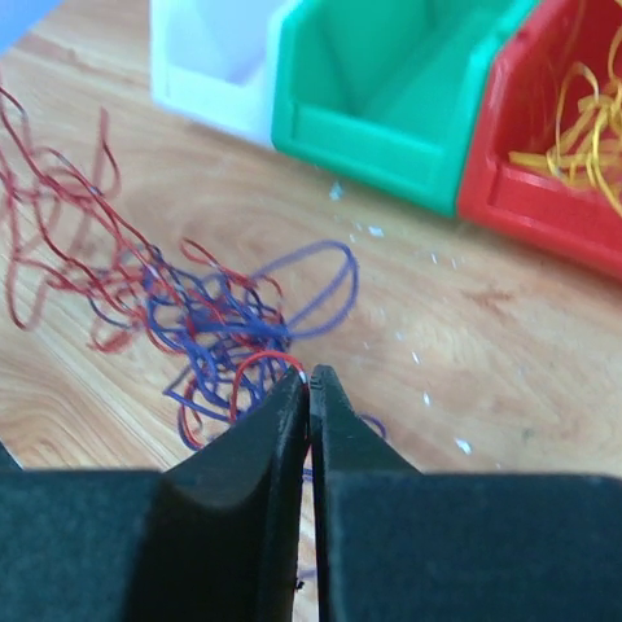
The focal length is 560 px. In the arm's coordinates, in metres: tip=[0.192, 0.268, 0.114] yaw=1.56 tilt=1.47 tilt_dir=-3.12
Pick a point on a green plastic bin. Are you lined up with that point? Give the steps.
Green plastic bin: at (382, 58)
Spot straight below the gripper: (394, 487)
Error right in the image ≈ 0.015 m (measured in the arm's xy plane; from this camera angle, the point appears left of the landing spot)
Error up in the image ≈ 0.253 m
Image right, in the arm's axes = (cos(yaw), sin(yaw)) = (cos(1.56), sin(1.56)) = (0.011, 1.000)
Image up, in the arm's axes = (-sin(yaw), cos(yaw)) = (-1.000, 0.011)
Move = error right * image right + error up * image up = 0.015 * (0.011, 1.000) + 0.253 * (-1.000, 0.011) = (-0.253, 0.018) m
Target = tip + move = (0.192, 0.268) + (-0.253, 0.018) = (-0.061, 0.286) m
Length of the move = sqrt((-0.253)^2 + 0.018^2) = 0.254 m
Lined up (within 0.02 m)? 0.254 >= 0.02, so no
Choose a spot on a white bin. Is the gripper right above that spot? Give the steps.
White bin: at (215, 35)
Spot straight below the gripper: (394, 487)
Error right in the image ≈ -0.096 m
Error up in the image ≈ 0.307 m
Image right, in the arm's axes = (cos(yaw), sin(yaw)) = (cos(1.56), sin(1.56)) = (0.011, 1.000)
Image up, in the arm's axes = (-sin(yaw), cos(yaw)) = (-1.000, 0.011)
Move = error right * image right + error up * image up = -0.096 * (0.011, 1.000) + 0.307 * (-1.000, 0.011) = (-0.308, -0.093) m
Target = tip + move = (0.192, 0.268) + (-0.308, -0.093) = (-0.116, 0.175) m
Length of the move = sqrt((-0.308)^2 + (-0.093)^2) = 0.322 m
Lined up (within 0.02 m)? 0.322 >= 0.02, so no
